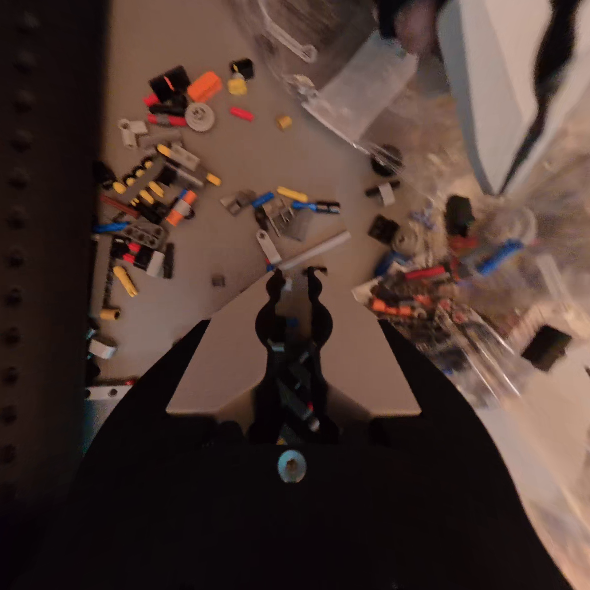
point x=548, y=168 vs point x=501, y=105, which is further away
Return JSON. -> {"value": "point x=548, y=168"}
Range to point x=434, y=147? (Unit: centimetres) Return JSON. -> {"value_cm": 17.3}
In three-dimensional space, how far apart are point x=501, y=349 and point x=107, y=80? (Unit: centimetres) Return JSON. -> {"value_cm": 30.0}
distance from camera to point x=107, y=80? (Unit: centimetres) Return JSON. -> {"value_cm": 16.6}
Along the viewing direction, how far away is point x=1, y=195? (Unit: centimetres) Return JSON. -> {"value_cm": 13.8}
